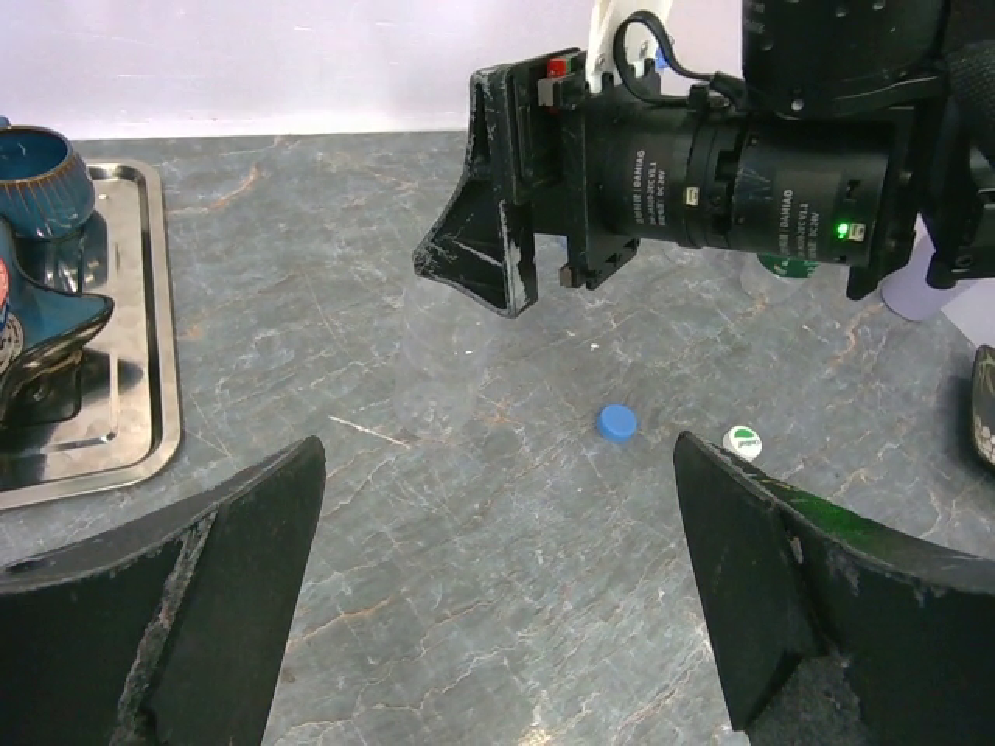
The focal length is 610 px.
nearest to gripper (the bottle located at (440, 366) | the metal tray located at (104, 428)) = the bottle
